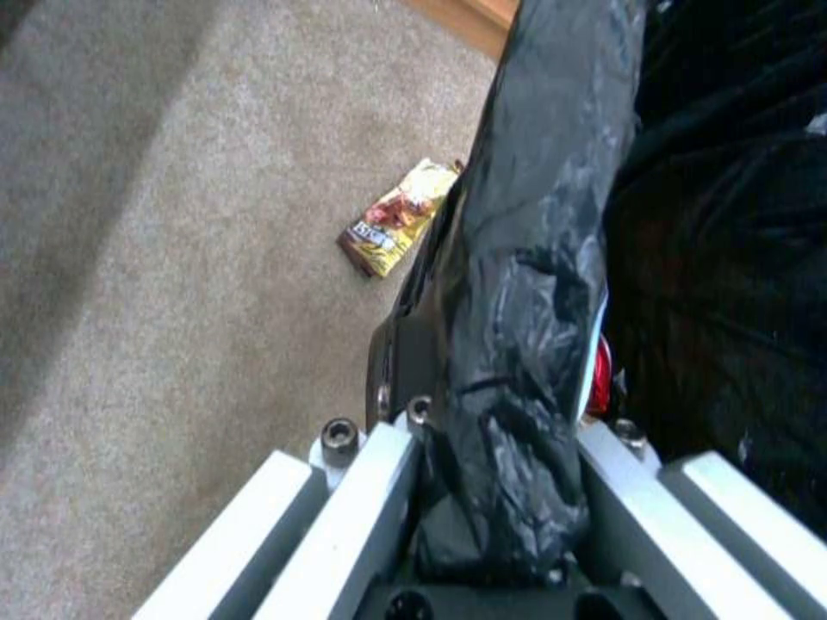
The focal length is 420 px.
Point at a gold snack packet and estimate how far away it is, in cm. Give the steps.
Location: (377, 239)
Endpoints: (354, 264), (441, 165)
Size in the image = sqrt((441 - 354)^2 + (264 - 165)^2) = 132 px
True size ≈ 17.6 cm
Depth = focal length * true size / size in the image = 420 * 17.6 / 132 = 56.0 cm
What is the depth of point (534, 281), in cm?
7.4
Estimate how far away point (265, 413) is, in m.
0.452
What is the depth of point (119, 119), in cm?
47.6
